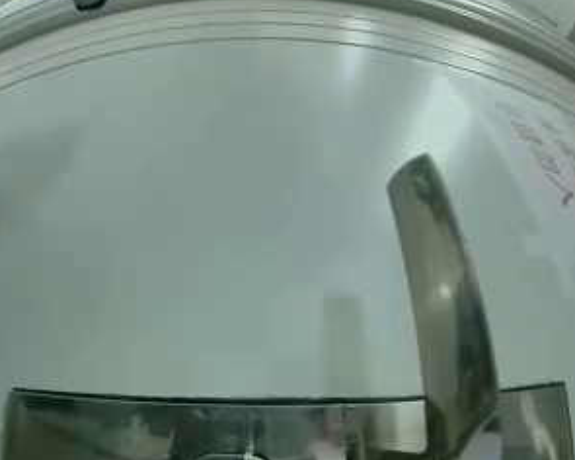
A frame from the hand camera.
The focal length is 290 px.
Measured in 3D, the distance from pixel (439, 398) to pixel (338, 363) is 6.6 centimeters.
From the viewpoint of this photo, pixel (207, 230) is 18.3 centimeters away.
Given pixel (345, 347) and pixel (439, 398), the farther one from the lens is pixel (345, 347).
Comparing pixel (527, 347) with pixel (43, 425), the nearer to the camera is pixel (43, 425).
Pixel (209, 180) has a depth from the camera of 21.2 centimeters.
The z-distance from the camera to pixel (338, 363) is 13.8 centimeters.
